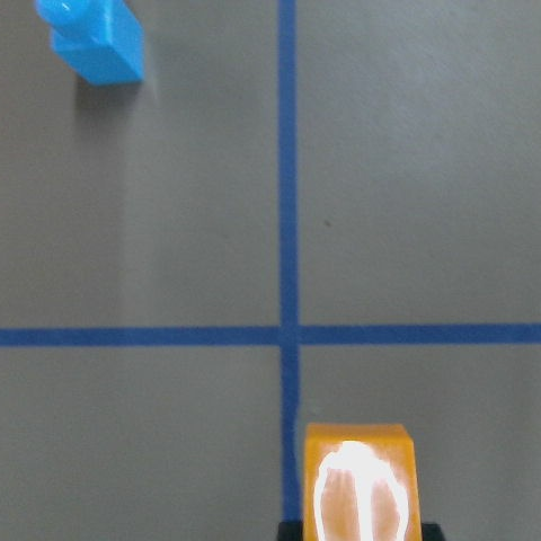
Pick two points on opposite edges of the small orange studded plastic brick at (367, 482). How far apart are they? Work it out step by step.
Real size ~ 3.0 cm
Edge pixels: (303, 482), (416, 482)
Size in pixels = 416 - 303 = 113 px
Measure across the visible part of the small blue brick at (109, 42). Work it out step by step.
Real size ~ 4.8 cm
Edge pixels: (51, 42), (142, 42)
Size in pixels = 142 - 51 = 91 px
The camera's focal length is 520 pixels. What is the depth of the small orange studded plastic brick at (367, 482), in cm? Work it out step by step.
Distance = focal length * real size / size in pixels = 520 * 3.0 / 113 = 13.8 cm
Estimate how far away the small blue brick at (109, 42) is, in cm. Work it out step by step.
Distance = focal length * real size / size in pixels = 520 * 4.8 / 91 = 27.4 cm
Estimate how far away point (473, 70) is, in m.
0.273
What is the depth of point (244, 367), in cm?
26.8
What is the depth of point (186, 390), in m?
0.270
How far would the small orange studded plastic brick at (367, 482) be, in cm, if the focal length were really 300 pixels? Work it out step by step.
Distance = focal length * real size / size in pixels = 300 * 3.0 / 113 = 8.0 cm
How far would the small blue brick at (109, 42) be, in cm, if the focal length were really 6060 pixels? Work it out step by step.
Distance = focal length * real size / size in pixels = 6060 * 4.8 / 91 = 319.6 cm
